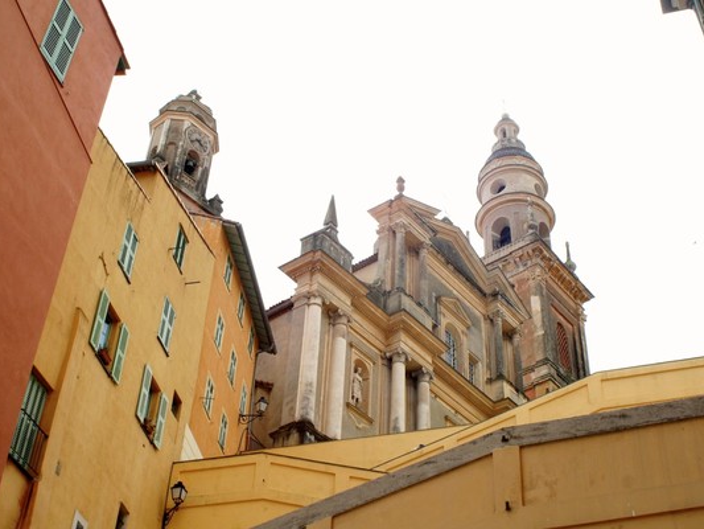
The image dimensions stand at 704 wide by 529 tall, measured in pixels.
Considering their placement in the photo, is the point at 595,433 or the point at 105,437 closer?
the point at 595,433

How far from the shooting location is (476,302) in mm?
37737

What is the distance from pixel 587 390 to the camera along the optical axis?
64.3 feet

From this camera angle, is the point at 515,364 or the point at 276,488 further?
the point at 515,364

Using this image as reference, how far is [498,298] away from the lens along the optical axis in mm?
37978

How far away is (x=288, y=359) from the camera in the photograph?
2880cm

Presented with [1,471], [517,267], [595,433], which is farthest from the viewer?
[517,267]

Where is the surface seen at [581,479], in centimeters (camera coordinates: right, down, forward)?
(223, 208, 971)

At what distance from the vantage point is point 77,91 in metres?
15.1

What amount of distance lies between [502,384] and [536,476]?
26.2 metres

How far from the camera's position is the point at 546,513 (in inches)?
380

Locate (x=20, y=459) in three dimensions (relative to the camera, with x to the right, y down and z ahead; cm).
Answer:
(-442, 260, 1344)

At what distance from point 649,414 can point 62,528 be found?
8.78m

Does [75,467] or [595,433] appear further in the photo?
[75,467]

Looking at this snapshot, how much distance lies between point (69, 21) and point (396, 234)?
2064 cm

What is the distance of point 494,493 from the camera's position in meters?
10.0

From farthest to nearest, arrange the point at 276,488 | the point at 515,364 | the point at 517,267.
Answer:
the point at 517,267, the point at 515,364, the point at 276,488

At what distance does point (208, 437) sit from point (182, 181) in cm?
1048

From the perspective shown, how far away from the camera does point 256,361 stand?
29.7 metres

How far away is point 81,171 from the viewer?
15190 millimetres

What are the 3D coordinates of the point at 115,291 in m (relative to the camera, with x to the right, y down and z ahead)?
(-4.06, 0.46, 17.28)

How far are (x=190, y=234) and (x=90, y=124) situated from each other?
6.60 metres

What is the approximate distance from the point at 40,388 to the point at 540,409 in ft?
33.1
